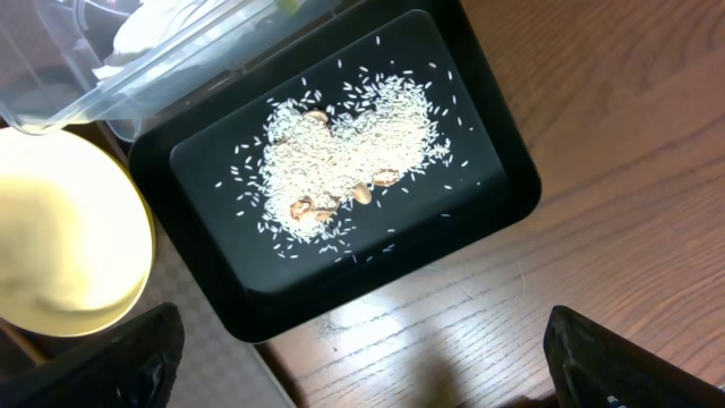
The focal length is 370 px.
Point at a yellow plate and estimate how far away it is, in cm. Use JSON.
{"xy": [76, 226], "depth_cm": 32.7}
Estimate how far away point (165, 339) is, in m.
0.088
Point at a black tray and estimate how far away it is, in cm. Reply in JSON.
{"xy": [267, 290], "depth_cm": 33.3}
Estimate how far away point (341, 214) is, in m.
0.313
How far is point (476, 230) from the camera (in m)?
0.296
